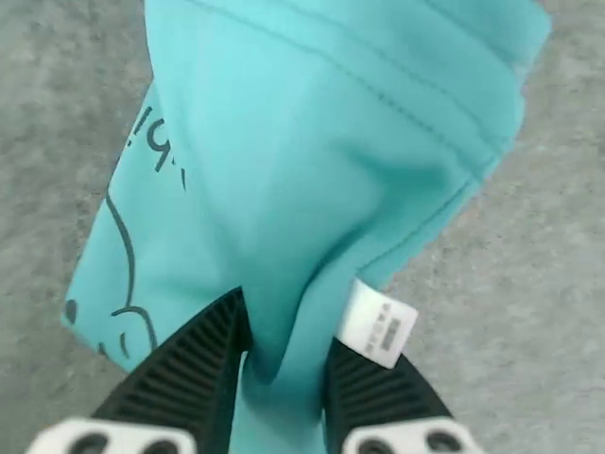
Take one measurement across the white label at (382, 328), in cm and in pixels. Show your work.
Actual span ≈ 1.5 cm
Endpoints: (345, 310), (406, 340)
Span in pixels = √((406 - 345)² + (340 - 310)²) = 68 px
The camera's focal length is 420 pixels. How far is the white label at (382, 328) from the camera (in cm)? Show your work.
Distance from the camera = focal length × actual span / span in pixels = 420 × 1.5 / 68 = 9.3 cm
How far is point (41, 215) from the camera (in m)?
0.211
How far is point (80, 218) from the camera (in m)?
0.215
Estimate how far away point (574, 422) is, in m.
0.323
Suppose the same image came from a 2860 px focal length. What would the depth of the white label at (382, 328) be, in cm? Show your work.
Distance from the camera = focal length × actual span / span in pixels = 2860 × 1.5 / 68 = 63.1 cm
